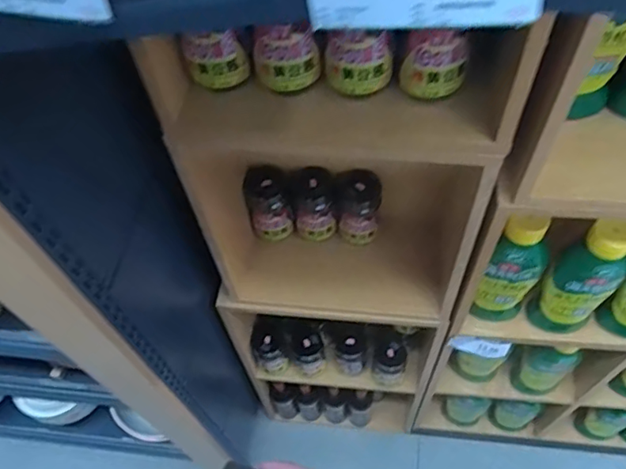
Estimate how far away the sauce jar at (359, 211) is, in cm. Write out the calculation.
Edges: (358, 168), (362, 244)
Actual size: about 12.3 cm
Apparent size = sqrt((362 - 358)^2 + (244 - 168)^2) = 76 px
Focal length: about 550 px
Distance = focal length * actual size / apparent size = 550 * 12.3 / 76 = 89.0 cm
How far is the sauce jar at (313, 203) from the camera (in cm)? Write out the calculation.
Edges: (310, 166), (317, 241)
Actual size: about 12.4 cm
Apparent size = sqrt((317 - 310)^2 + (241 - 166)^2) = 75 px
Distance = focal length * actual size / apparent size = 550 * 12.4 / 75 = 90.9 cm
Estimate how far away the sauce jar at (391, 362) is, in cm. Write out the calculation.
Edges: (389, 339), (389, 385)
Actual size: about 9.4 cm
Apparent size = 385 - 339 = 46 px
Distance = focal length * actual size / apparent size = 550 * 9.4 / 46 = 112.4 cm
